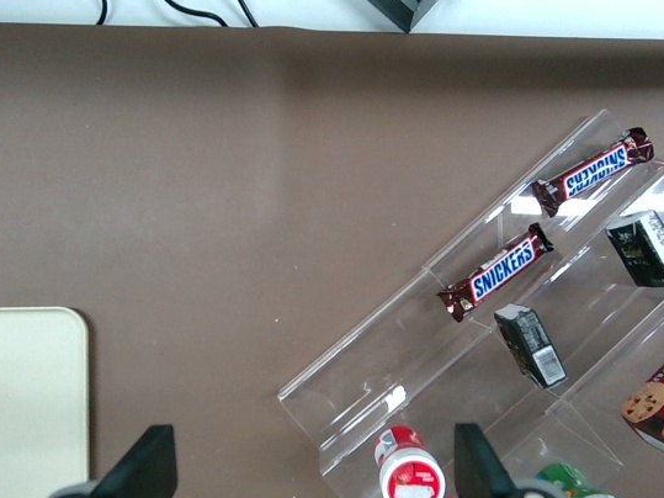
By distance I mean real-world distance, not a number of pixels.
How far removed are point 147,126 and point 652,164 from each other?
60.0cm

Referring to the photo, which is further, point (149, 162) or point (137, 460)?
point (149, 162)

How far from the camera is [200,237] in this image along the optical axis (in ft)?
1.935

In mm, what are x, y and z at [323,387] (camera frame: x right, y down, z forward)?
(-10, 166, 580)

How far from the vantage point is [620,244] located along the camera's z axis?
1.531ft

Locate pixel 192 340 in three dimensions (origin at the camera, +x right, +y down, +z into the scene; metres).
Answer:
(-0.165, 0.109, 0.585)

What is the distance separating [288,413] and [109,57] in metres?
0.476

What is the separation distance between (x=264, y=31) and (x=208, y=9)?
0.233ft

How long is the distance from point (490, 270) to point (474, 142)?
180 millimetres

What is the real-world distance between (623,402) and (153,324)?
1.694 ft

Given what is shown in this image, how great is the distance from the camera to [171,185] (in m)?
0.594

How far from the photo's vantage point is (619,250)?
1.560 feet

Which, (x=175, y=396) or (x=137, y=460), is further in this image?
(x=175, y=396)

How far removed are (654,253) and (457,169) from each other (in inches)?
9.41

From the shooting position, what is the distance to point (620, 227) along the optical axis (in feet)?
1.509

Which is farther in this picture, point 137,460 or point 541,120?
point 541,120

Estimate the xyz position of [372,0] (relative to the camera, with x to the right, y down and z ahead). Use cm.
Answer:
(4.8, -29.0, 58.0)

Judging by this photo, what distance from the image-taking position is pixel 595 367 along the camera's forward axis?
455 millimetres

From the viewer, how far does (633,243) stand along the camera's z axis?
0.446 metres

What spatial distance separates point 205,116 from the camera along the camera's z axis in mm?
599

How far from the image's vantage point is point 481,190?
1.958ft
